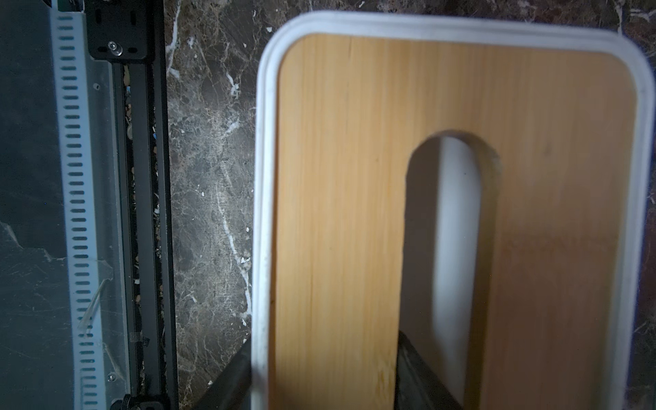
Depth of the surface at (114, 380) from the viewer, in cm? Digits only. 31.0
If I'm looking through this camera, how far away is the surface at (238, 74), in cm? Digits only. 30.0
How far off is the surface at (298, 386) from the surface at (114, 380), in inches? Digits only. 15.7
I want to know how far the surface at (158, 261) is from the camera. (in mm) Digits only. 313
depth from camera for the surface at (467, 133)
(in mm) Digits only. 73
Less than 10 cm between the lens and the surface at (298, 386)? yes
